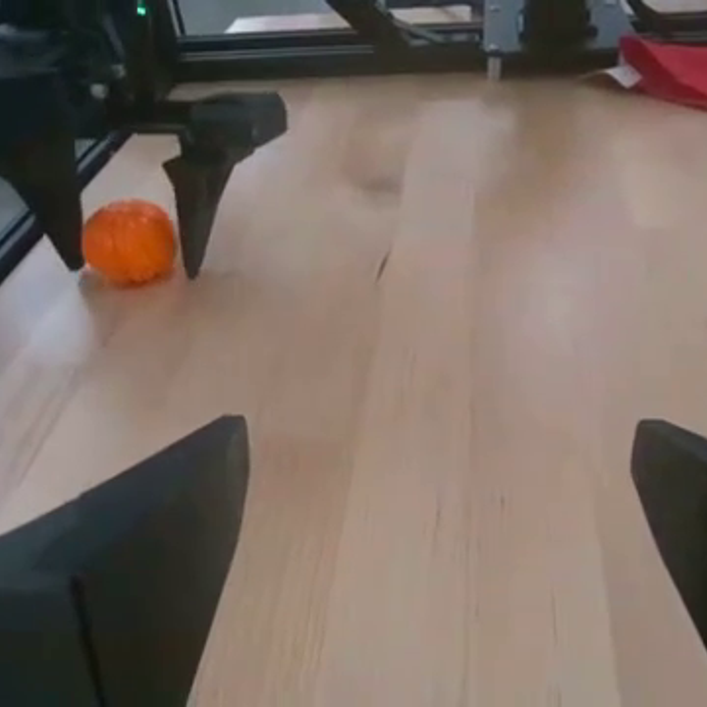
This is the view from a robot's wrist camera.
[request] Which way should I jog the tool to line it up with the orange pumpkin, left or right?
[reply] left
[request] Looking down the gripper's axis, how far ahead of the tips is the orange pumpkin, in cm? Digits only.
[reply] 25.7
